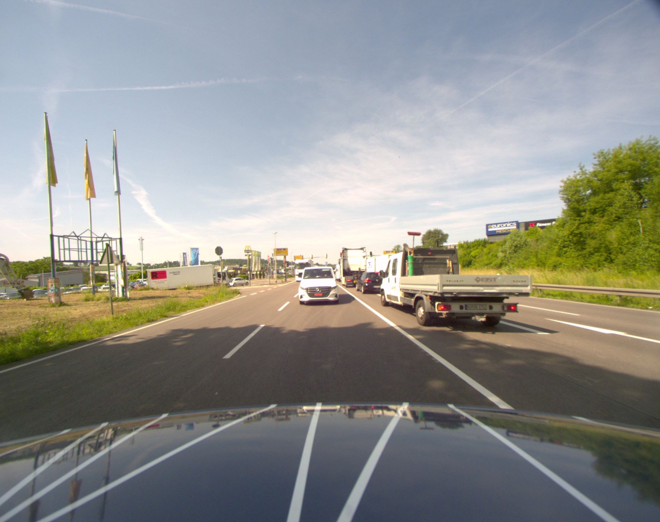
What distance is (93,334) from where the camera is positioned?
701 cm

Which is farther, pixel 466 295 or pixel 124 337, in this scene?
pixel 124 337

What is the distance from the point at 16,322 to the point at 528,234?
60.8 metres

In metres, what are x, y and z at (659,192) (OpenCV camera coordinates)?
(22.88, -4.71, 19.16)

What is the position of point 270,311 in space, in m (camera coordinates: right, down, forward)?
(-2.74, 2.28, 11.43)

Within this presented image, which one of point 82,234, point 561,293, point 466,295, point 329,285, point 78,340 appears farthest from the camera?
point 561,293

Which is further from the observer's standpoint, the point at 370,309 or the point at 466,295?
the point at 370,309

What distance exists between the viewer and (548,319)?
29.7 ft

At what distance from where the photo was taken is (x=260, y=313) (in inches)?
428

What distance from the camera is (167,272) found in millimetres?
31114

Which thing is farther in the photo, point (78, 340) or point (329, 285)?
point (329, 285)

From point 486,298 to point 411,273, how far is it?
2865mm

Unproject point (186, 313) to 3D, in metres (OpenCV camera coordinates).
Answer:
(-6.61, 2.40, 11.37)

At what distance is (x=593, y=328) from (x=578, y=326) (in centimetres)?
37

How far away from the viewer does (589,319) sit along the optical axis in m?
9.00

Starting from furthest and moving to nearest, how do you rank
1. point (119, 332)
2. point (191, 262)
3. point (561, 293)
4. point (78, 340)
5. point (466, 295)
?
point (191, 262)
point (561, 293)
point (119, 332)
point (78, 340)
point (466, 295)

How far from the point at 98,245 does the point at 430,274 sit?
21914 mm

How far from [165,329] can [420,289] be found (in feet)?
26.1

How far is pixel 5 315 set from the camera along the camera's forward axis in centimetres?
1038

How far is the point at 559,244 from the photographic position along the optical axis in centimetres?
3186

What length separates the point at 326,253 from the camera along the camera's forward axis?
228 feet

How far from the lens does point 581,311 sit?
10.8 metres

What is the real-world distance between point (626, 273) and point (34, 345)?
33780 mm
